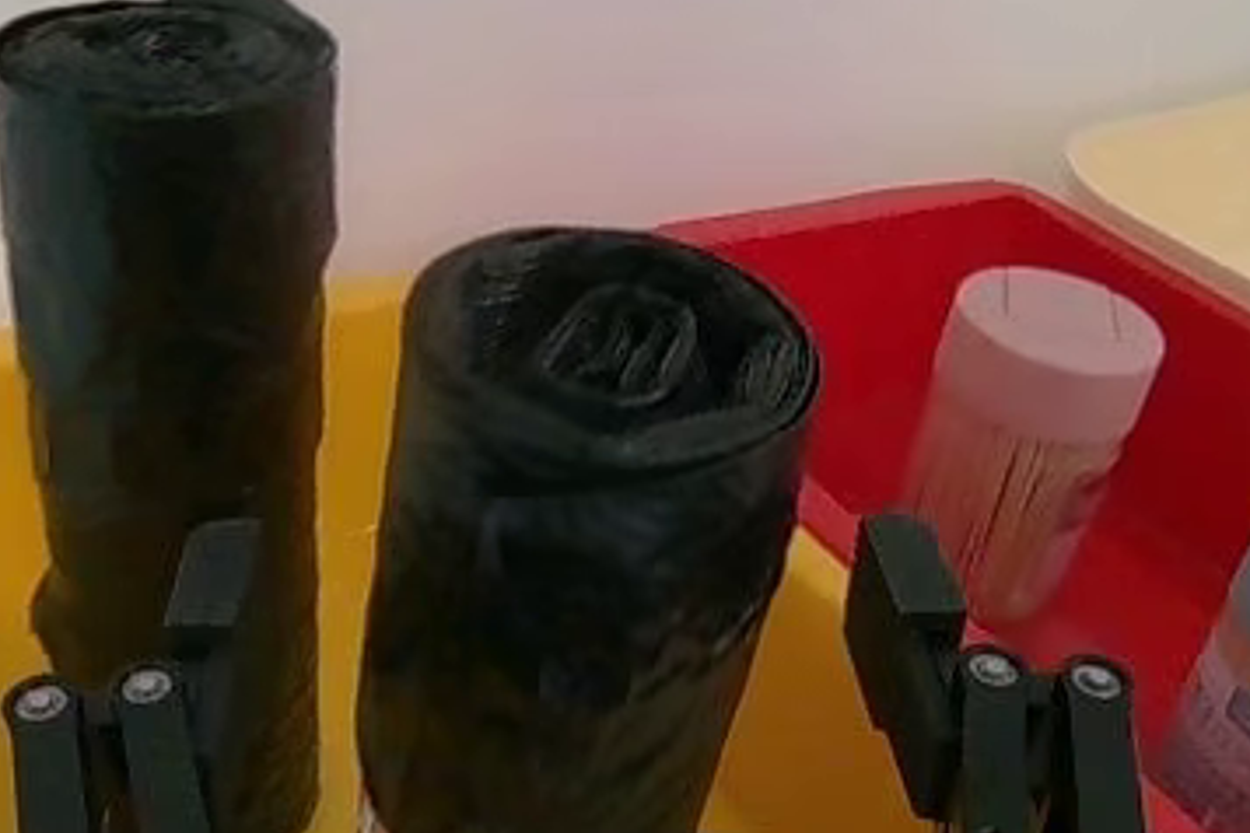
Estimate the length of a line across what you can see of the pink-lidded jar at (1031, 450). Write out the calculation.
Physical span ≈ 5.1 cm
Edges: (924, 406), (1105, 481)
Span in pixels = √((1105 - 924)² + (481 - 406)²) = 196 px
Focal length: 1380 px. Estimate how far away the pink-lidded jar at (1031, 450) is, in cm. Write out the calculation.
Distance from the camera = focal length × physical span / span in pixels = 1380 × 5.1 / 196 = 35.9 cm
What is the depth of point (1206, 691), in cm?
30.1
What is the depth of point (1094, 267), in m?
0.45
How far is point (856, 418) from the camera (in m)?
0.47
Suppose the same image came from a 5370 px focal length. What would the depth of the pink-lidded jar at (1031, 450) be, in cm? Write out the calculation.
Distance from the camera = focal length × physical span / span in pixels = 5370 × 5.1 / 196 = 139.7 cm
